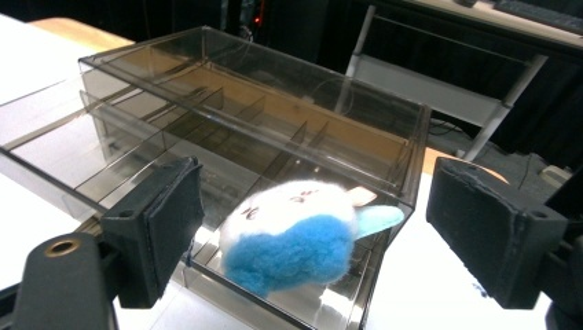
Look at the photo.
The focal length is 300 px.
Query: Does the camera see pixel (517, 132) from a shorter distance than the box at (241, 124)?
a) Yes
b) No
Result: b)
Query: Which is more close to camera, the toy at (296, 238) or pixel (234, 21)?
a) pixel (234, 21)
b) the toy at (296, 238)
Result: b)
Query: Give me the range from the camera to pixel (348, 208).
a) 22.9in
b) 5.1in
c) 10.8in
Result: b)
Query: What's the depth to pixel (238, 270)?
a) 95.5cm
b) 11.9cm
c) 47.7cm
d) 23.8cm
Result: b)
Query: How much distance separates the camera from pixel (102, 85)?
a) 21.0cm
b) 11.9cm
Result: a)
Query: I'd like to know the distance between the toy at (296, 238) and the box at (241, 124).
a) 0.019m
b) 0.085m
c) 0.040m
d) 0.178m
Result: b)
